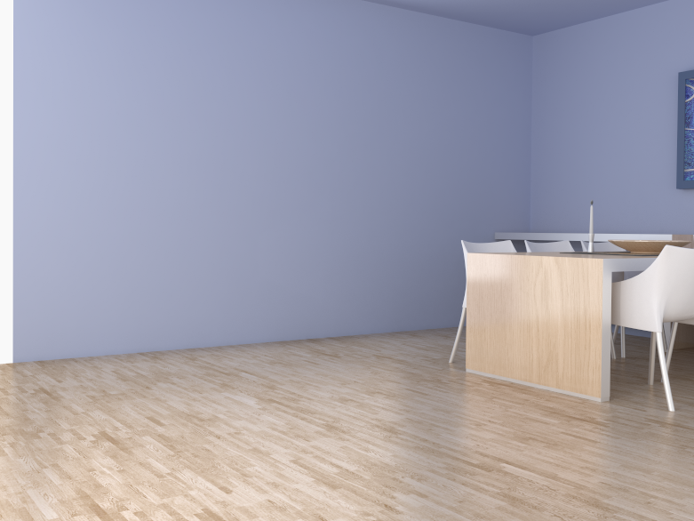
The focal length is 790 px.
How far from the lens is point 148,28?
5351 mm

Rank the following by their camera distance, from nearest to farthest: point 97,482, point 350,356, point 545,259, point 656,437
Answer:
point 97,482, point 656,437, point 545,259, point 350,356

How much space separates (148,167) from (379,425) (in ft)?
9.20

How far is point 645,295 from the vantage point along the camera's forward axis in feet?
12.8

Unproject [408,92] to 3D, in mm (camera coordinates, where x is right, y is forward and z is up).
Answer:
(516, 6588, 1415)

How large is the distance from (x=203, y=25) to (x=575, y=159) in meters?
3.45

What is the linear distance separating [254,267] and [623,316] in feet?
9.23

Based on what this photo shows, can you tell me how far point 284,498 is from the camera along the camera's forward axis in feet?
8.22

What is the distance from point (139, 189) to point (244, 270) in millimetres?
974

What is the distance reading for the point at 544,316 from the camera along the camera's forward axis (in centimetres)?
424

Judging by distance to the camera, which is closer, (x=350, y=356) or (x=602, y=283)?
(x=602, y=283)

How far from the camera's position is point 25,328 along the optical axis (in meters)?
5.00

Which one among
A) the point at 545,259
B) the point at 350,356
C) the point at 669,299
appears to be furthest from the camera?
the point at 350,356

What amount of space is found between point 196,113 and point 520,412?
3174mm

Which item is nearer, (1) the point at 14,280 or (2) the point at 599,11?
(1) the point at 14,280

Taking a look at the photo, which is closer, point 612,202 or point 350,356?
point 350,356

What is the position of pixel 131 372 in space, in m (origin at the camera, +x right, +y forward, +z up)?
(-1.26, 4.65, -0.66)

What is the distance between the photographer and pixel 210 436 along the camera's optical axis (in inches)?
128

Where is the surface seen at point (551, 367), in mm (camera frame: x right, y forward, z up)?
(1092, 4202, -572)

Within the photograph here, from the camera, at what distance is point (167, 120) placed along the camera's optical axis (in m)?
5.45

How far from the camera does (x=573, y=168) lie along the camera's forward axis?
700 centimetres

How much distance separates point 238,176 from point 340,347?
145 cm

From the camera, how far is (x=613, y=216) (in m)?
6.65
